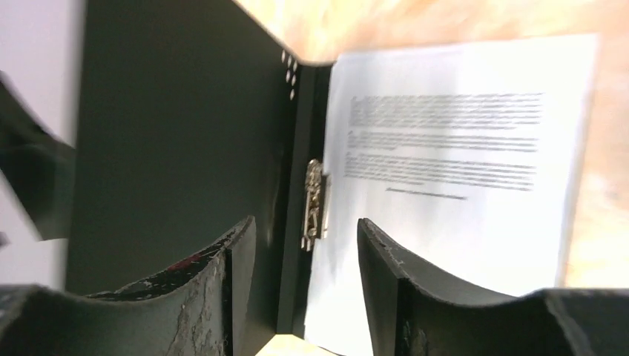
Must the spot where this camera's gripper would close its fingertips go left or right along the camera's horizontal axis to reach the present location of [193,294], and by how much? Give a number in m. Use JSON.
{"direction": "left", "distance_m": 0.023}

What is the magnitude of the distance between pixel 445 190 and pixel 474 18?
0.147 m

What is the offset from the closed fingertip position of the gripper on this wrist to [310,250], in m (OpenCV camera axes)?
(-0.001, 0.057, 0.204)

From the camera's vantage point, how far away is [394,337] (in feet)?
0.280

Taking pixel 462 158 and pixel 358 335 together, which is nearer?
pixel 462 158

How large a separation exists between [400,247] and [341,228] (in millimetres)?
230

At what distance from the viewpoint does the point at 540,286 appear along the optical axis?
0.794ft

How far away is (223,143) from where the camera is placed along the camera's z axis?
248 mm

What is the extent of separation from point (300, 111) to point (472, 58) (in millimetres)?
174

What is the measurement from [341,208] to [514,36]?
210 mm

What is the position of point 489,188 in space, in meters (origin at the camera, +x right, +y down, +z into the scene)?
(0.143, 0.006, 0.261)

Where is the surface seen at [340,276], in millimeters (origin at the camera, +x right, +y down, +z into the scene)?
(27, 100, 334)

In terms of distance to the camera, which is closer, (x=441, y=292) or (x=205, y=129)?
(x=441, y=292)

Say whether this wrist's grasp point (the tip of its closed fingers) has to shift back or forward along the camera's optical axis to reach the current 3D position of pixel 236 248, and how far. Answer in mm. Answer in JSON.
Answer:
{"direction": "back", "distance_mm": 39}

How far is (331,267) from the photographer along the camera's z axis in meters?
0.340

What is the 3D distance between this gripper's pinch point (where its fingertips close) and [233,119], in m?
0.141

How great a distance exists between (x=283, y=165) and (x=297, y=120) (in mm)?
54

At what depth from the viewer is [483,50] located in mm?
264

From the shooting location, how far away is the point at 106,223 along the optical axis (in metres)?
0.170

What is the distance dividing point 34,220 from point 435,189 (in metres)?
0.287

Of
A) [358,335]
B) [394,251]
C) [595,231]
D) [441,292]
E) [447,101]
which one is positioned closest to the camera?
[441,292]

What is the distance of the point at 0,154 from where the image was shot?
0.168m

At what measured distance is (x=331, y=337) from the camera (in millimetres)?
338

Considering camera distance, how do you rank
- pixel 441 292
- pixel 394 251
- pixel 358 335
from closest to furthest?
pixel 441 292
pixel 394 251
pixel 358 335

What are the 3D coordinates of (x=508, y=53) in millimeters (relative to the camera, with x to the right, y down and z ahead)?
(155, -101, 254)

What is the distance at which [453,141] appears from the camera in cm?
27.6

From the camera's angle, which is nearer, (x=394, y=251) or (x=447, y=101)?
(x=394, y=251)
